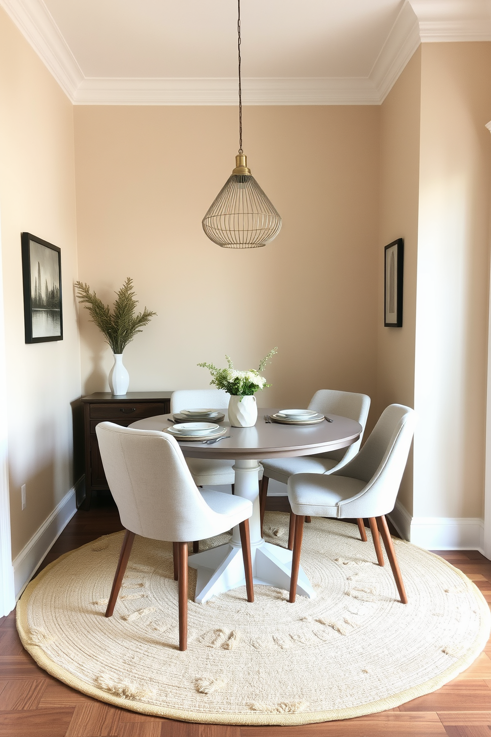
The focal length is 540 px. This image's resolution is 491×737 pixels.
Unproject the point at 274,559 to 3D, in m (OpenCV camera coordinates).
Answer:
(0.15, 0.95, 2.70)

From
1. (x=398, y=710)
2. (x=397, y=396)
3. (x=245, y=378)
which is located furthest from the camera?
(x=397, y=396)

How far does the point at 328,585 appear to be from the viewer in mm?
2619

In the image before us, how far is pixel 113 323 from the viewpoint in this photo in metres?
3.86

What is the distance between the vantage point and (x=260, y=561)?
2.69m

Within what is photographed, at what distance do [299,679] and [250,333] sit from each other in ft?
8.42

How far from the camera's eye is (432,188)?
3.00 meters

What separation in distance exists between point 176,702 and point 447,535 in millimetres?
1903

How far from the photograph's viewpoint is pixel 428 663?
202cm

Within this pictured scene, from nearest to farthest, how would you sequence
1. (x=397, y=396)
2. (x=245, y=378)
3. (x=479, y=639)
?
(x=479, y=639) < (x=245, y=378) < (x=397, y=396)

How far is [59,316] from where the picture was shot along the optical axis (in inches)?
136

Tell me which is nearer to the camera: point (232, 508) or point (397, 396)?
point (232, 508)

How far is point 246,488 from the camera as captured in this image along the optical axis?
272cm

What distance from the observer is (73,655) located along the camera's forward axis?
2072mm

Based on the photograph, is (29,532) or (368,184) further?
(368,184)

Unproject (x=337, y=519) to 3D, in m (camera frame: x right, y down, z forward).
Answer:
(0.60, 0.99, 3.56)

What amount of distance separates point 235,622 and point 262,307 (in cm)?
235

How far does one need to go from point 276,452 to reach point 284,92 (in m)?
2.91

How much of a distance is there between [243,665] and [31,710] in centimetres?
73

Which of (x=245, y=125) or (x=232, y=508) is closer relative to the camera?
(x=232, y=508)

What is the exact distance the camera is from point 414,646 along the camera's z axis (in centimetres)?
212

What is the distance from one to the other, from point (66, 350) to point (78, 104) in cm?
181

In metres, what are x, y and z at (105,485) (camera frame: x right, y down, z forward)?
(-0.96, 0.80, 3.71)
